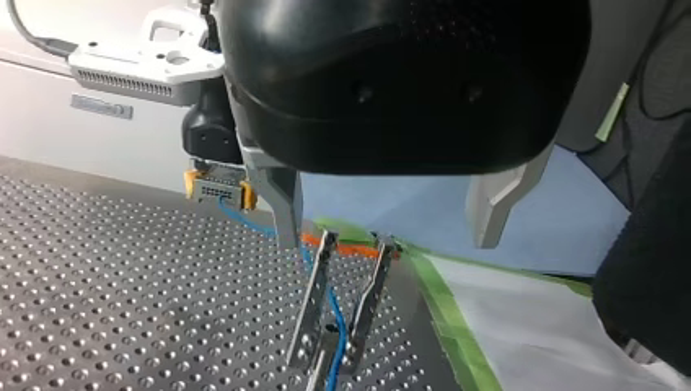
Question: Can you tell me which is farther away, the two-pronged metal clip at pixel (365, 310) or the surface at (88, 153)? Answer in a sentence.
Answer: I think the surface at (88, 153).

Question: Quick one: depth of the surface at (662, 116), in inches? Tell me briefly.
Answer: 38.2 inches or so.

Question: Depth order question: does the surface at (655, 75) come after the surface at (191, 359) going away from the camera?
Answer: yes

Question: Please verify whether the lens is less than 26 inches from the surface at (110, 88).
Answer: yes

